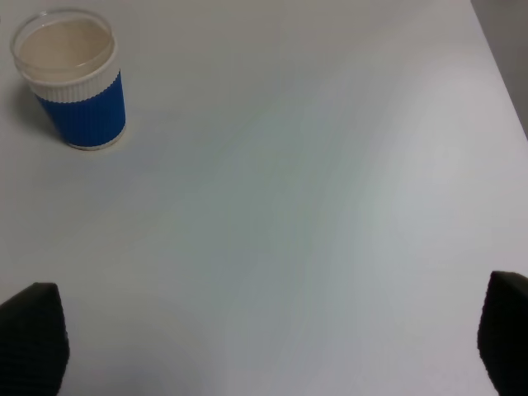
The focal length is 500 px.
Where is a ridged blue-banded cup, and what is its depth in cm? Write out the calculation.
Location: (77, 82)
Opposite edges: (33, 92), (118, 64)
Size in pixels = sqrt((118 - 33)^2 + (92 - 64)^2) = 89 px
Physical size: about 6.6 cm
Depth = focal length * physical size / size in pixels = 500 * 6.6 / 89 = 37.1 cm
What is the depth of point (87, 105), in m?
0.385
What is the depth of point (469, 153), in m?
0.451
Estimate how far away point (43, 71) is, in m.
0.355
